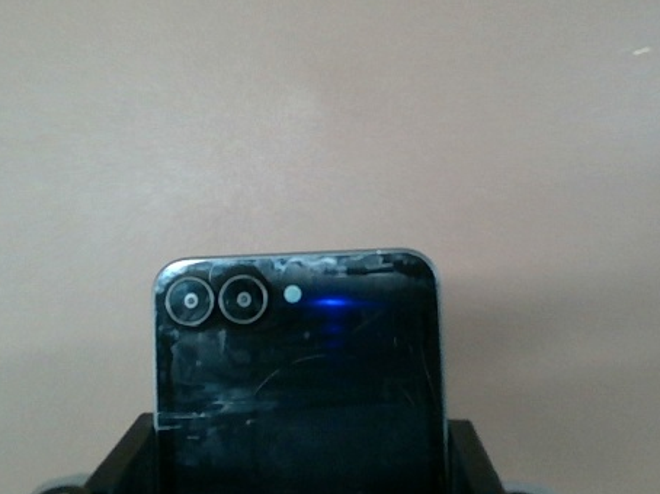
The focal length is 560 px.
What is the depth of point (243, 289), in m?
0.15
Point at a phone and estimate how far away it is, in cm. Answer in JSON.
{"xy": [301, 422], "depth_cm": 14.4}
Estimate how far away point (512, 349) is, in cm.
31.4
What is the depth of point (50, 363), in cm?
30.0
